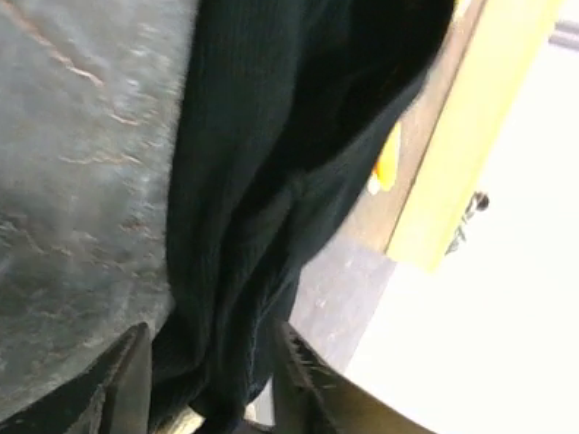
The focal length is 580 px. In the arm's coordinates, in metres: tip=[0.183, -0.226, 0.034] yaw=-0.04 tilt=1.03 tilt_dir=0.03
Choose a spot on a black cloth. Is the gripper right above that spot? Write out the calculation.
Black cloth: at (322, 19)
Going straight down, the gripper lands at: (128, 301)
Offset right in the image ≈ 0.074 m
Offset up in the image ≈ 0.055 m
Image right, in the arm's axes = (cos(yaw), sin(yaw)) = (cos(-0.04), sin(-0.04)) = (0.999, -0.040)
Image up, in the arm's axes = (-sin(yaw), cos(yaw)) = (0.040, 0.999)
Move = offset right × image right + offset up × image up = 0.074 × (0.999, -0.040) + 0.055 × (0.040, 0.999) = (0.076, 0.052) m
Target = tip + move = (0.183, -0.226) + (0.076, 0.052) = (0.259, -0.174) m
Length of the move = √(0.076² + 0.052²) = 0.092 m
Lined up (within 0.02 m)? 0.092 ≥ 0.02, so no
